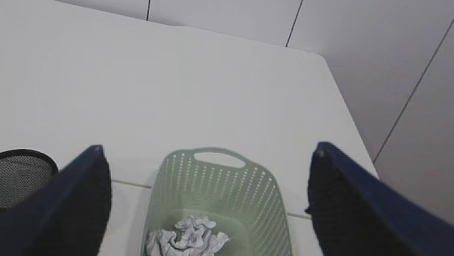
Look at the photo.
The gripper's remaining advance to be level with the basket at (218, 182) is 0.307 meters.
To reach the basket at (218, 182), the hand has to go right.
